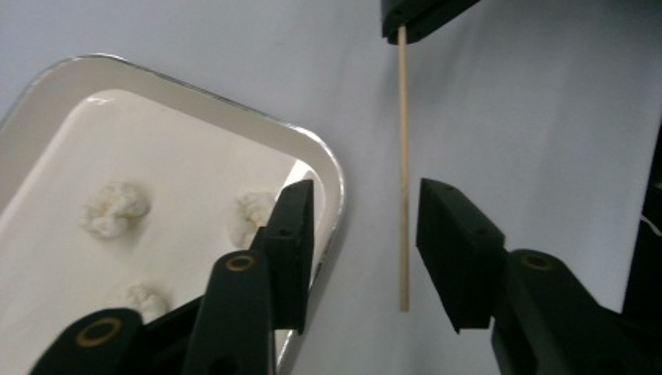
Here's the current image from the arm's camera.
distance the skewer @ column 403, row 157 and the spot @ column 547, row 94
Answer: 9.0 cm.
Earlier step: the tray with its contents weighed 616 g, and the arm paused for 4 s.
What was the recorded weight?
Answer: 616 g
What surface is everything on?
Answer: Everything is on a plain, smooth, pale grey surface.
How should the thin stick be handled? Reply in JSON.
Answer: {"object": "thin stick", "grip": "gentle pinch", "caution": "avoid bending or snapping it"}
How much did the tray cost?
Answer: Can't tell from the photo.
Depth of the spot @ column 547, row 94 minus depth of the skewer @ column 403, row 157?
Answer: 3.1 cm.
